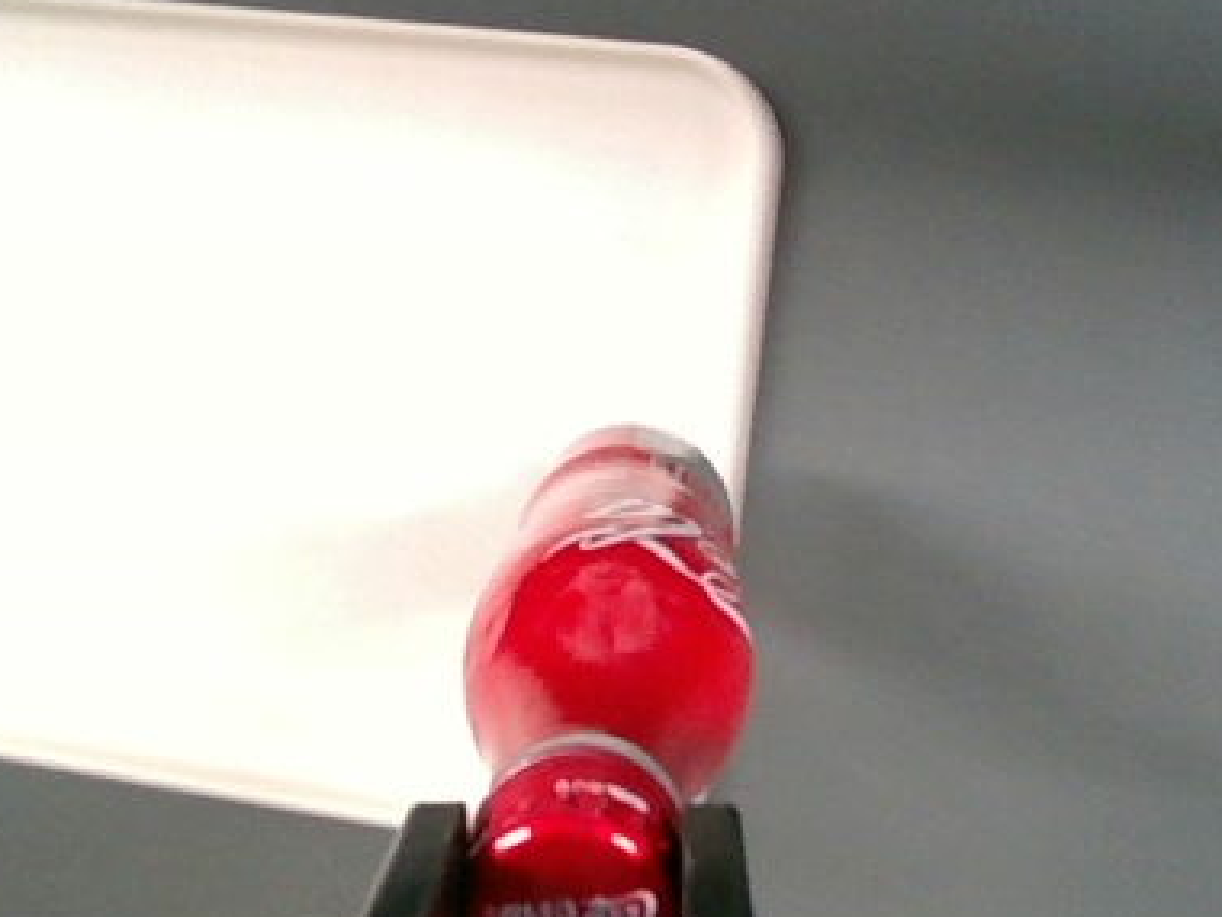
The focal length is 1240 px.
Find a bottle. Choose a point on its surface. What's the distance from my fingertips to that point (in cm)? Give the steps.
Where the fingertips would meet: pixel (558, 874), depth ~ 15.5 cm
Bottle: pixel (609, 632), depth ~ 19.1 cm
Forward = object depth - fingertip depth = 19.1 - 15.5 = 3.6 cm
Right of the fingertips ~ 0.6 cm
Down from the fingertips ~ -2.5 cm
Total distance = sqrt(forward**2 + right**2 + down**2) = sqrt(3.6**2 + 0.6**2 + (-2.5)**2) = 4.4 cm
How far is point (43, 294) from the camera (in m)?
0.43
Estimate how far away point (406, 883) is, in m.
0.13
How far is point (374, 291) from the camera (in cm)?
41.4
